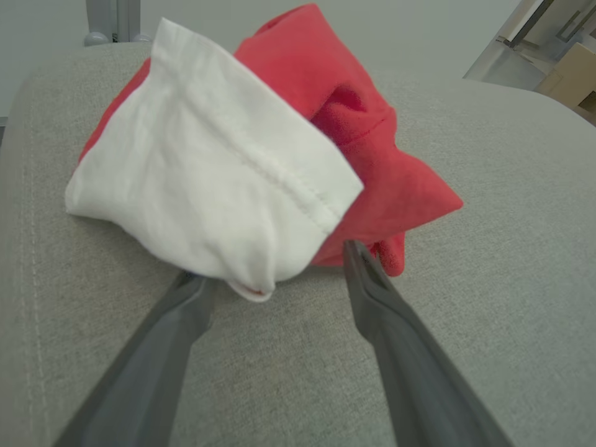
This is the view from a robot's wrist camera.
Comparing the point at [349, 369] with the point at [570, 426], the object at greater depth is the point at [570, 426].
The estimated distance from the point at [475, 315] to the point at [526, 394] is 4.6 cm.
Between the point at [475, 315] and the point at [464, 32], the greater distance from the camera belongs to the point at [464, 32].
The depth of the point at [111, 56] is 26.2 cm.
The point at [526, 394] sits 17.4 cm from the camera.
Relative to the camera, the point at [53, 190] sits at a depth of 17.2 cm.
